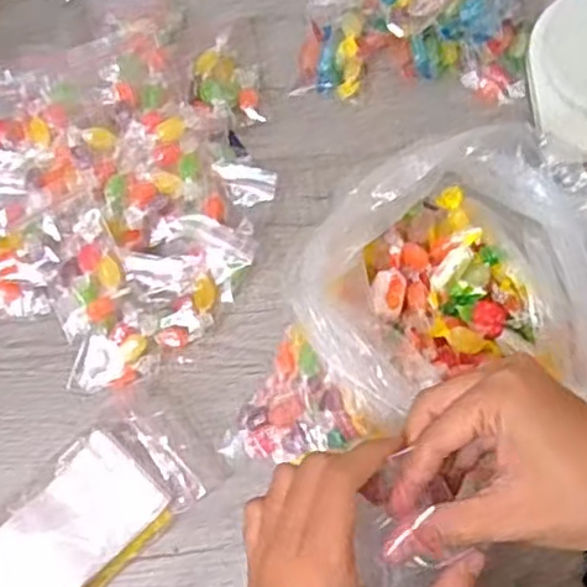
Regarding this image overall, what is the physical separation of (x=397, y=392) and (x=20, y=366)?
0.27 m

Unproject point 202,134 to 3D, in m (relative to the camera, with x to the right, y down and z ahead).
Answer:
(-0.064, -0.111, 0.517)

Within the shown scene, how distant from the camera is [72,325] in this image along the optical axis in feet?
1.57

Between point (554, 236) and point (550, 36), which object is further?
point (550, 36)

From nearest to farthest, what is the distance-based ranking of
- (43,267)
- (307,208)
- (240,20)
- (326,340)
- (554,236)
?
(326,340), (554,236), (43,267), (307,208), (240,20)

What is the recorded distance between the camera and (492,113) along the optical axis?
1.807 feet

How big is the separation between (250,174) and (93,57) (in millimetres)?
146

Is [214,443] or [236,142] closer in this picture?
[214,443]

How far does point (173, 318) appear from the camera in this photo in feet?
1.62

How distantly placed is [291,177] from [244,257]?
3.11 inches

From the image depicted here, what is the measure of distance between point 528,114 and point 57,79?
1.112 ft

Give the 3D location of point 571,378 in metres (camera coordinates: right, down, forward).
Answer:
(0.145, 0.044, 0.390)

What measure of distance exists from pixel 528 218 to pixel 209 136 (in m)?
0.22

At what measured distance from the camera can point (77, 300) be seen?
1.568 ft

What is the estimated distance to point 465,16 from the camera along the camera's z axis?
0.54 meters

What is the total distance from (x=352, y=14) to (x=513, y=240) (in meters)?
0.23

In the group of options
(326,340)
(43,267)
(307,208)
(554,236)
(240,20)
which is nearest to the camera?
(326,340)

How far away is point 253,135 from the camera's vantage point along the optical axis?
545mm

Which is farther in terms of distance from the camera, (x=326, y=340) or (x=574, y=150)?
(x=574, y=150)

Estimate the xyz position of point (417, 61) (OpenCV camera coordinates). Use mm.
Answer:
(92, -174, 556)

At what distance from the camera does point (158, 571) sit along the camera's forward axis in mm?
453

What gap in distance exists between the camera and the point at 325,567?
290 mm

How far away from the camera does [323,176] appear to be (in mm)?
543
